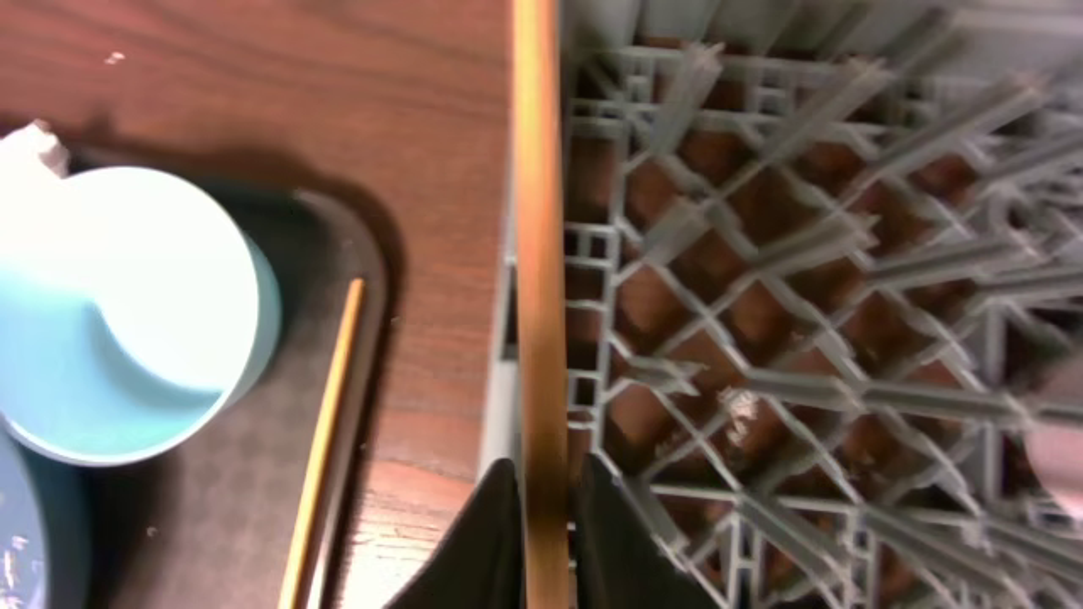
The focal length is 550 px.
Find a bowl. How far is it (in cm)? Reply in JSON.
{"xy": [141, 310], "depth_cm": 26.1}
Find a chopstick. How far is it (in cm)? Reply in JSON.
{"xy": [347, 327], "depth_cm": 26.4}
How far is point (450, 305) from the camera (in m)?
0.27
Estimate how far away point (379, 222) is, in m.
0.27
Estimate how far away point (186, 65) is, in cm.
28.2
